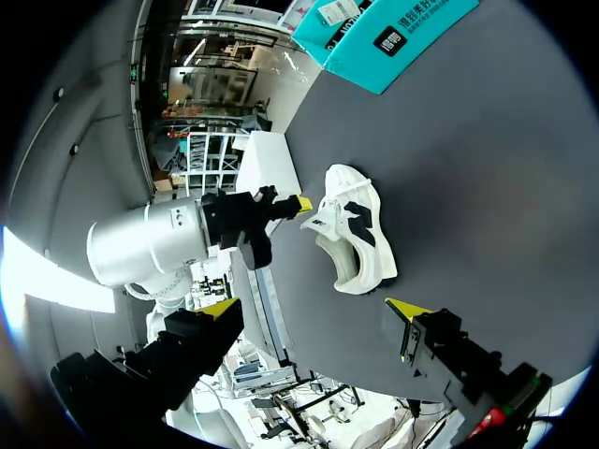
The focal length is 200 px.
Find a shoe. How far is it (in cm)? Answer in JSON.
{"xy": [346, 222], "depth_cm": 36.2}
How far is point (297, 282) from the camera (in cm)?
74.3
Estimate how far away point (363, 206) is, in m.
0.379
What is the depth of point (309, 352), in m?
0.715
